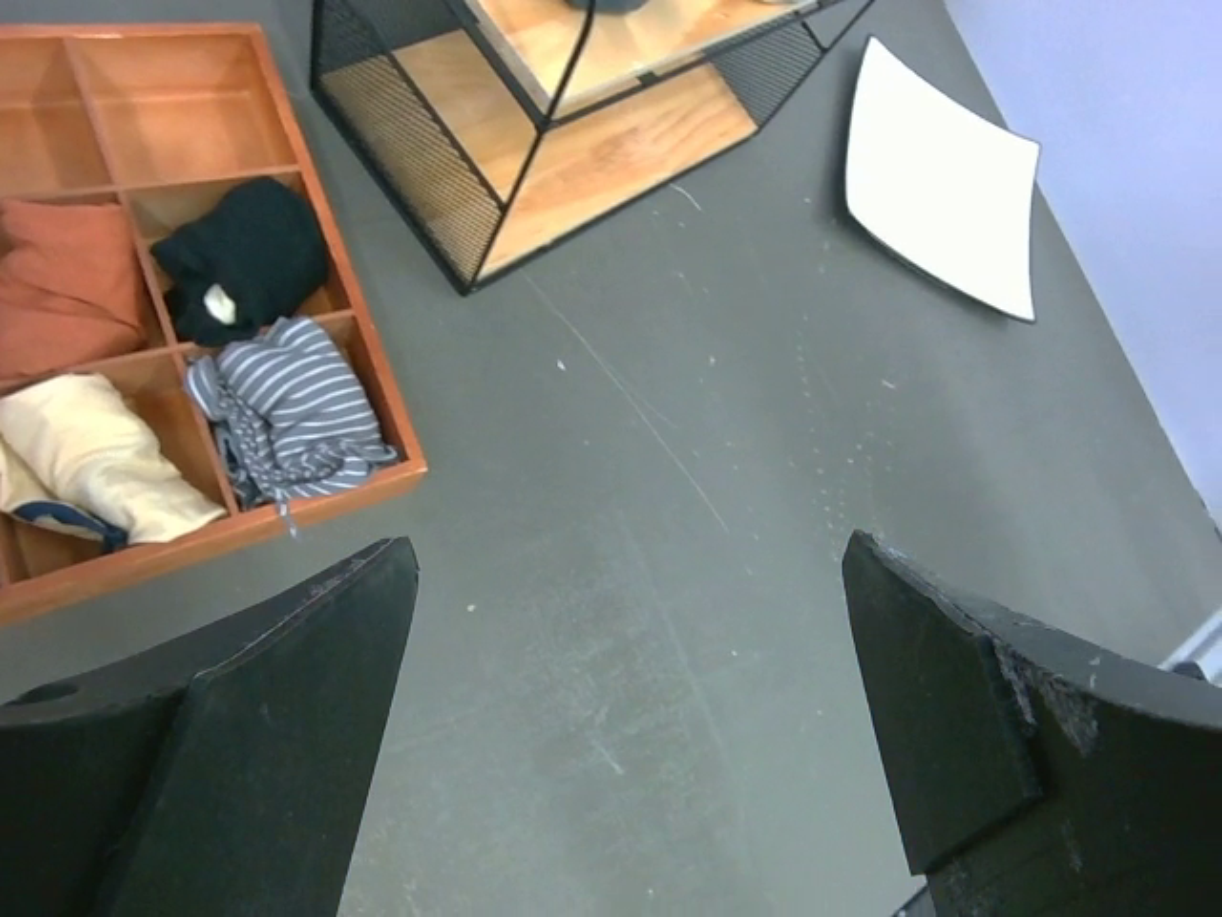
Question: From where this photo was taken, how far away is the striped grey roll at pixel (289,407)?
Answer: ~13.5 in

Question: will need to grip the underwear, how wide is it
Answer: ~3.2 in

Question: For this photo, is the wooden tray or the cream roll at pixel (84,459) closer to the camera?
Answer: the cream roll

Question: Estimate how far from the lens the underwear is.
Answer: ~13.8 in

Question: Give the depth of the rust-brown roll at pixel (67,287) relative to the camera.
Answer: ~13.1 in

